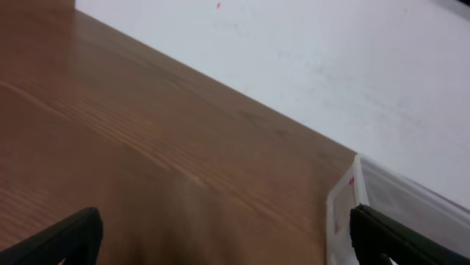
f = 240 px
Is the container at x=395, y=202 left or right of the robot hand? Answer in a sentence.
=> The answer is right.
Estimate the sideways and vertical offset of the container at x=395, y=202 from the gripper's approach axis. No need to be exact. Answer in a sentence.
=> Move the gripper 29 cm right and 23 cm down.
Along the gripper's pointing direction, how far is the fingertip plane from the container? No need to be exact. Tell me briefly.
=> Something like 26 cm.
